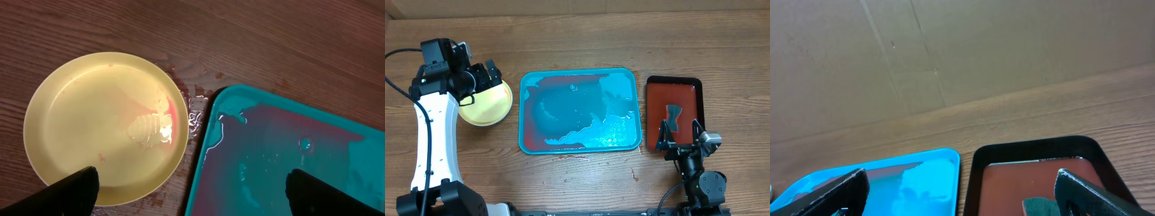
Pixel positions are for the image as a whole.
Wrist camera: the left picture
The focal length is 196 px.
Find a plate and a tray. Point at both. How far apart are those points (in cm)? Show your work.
Plate: at (90, 120), depth ~ 25.1 cm
Tray: at (289, 149), depth ~ 32.8 cm
Difference in the image plane ~ 29.9 cm
Depth difference = 32.8 - 25.1 = 7.7 cm
Distance = sqrt(difference in the image plane**2 + depth difference**2) = sqrt(29.9**2 + 7.7**2) = 30.9 cm
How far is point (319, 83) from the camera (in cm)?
35.6
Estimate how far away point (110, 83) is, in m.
0.258
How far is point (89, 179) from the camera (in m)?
0.088
